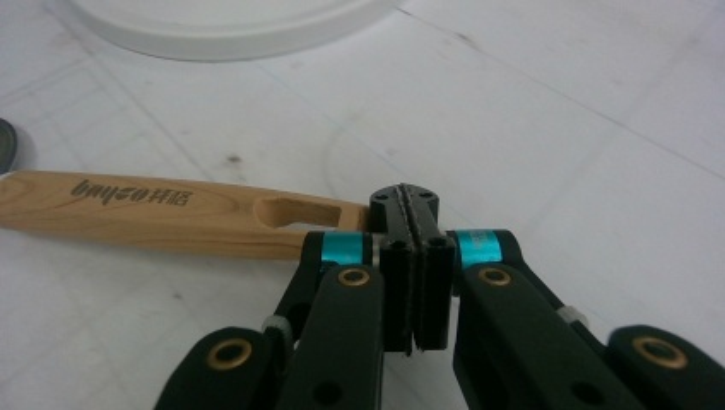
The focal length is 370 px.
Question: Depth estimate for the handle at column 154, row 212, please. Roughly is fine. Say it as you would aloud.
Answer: ten centimetres

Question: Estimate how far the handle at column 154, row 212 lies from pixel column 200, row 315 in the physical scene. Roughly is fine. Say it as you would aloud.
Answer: three centimetres

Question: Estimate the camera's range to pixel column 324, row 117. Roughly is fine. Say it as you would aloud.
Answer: fifteen centimetres

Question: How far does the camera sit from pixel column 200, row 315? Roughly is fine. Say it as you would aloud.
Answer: eleven centimetres

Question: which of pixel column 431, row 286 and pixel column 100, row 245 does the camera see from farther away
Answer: pixel column 100, row 245

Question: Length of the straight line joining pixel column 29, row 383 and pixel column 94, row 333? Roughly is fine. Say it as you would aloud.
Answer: two centimetres

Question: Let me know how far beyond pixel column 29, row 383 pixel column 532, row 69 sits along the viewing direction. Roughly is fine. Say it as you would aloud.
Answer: six centimetres

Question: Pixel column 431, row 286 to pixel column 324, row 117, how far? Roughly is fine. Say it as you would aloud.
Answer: ten centimetres

